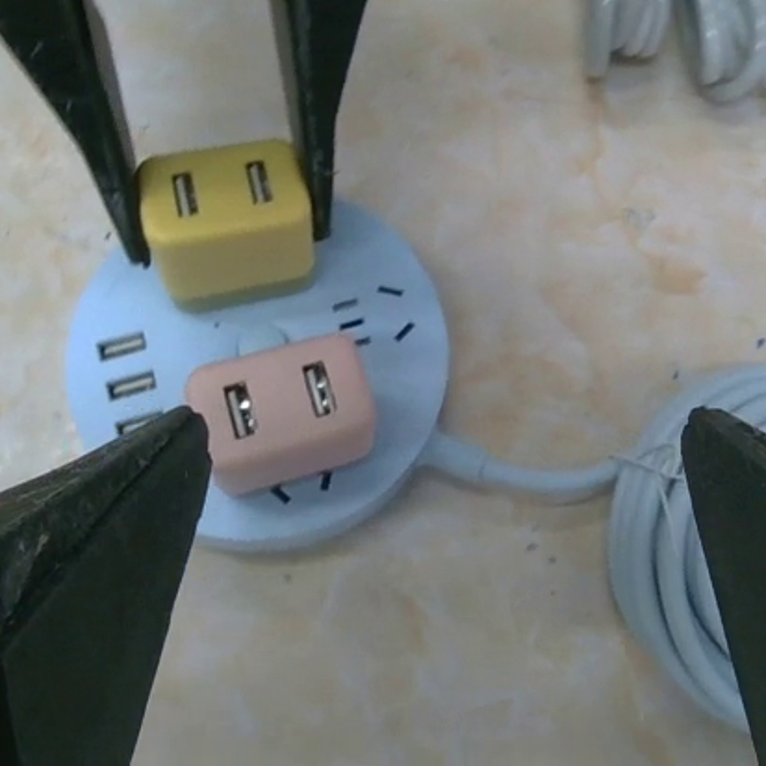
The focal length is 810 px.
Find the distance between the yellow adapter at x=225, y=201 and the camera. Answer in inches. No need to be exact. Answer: 8 in
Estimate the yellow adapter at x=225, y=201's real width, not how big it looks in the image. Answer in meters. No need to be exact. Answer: 0.04 m
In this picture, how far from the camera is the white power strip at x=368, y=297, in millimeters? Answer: 240 mm
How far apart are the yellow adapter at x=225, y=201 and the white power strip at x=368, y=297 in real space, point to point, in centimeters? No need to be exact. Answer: 6 cm
